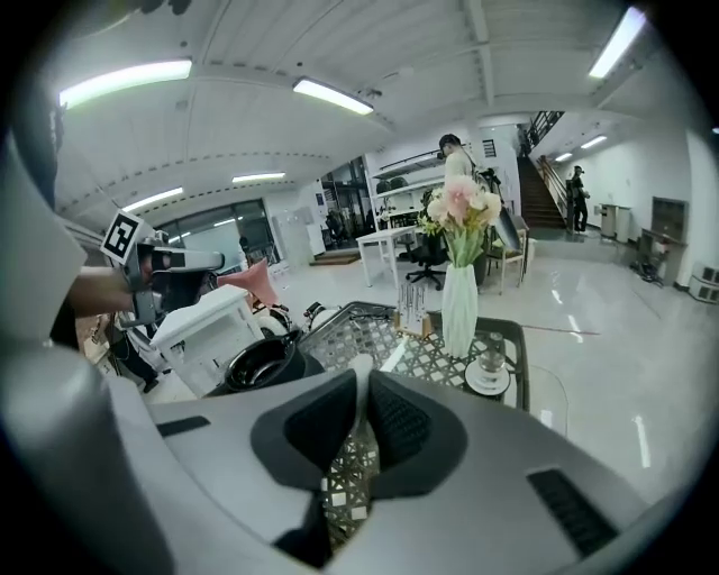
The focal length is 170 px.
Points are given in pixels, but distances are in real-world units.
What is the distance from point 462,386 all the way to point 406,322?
224 millimetres

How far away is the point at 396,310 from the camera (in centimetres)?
48.2

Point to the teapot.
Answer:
[262,362]

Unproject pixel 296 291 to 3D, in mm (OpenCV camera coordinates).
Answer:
(-1328, 51, 3199)

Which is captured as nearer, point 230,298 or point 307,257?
point 230,298

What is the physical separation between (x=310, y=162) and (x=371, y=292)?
364.5cm

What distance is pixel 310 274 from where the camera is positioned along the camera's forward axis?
4.160 meters

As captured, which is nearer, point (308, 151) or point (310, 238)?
point (308, 151)

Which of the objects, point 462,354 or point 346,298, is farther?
point 346,298

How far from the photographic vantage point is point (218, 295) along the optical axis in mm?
983

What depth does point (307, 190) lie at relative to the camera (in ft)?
17.025

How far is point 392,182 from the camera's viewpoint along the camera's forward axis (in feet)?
9.696

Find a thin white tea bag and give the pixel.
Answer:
[360,374]

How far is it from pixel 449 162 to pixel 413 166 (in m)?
1.903

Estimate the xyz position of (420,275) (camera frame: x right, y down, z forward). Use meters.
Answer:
(0.755, -0.175, 2.189)

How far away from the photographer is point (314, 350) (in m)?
0.502

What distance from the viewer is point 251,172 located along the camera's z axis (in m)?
3.021

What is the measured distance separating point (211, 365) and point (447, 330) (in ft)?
4.152

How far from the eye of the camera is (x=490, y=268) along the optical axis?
214.2 cm
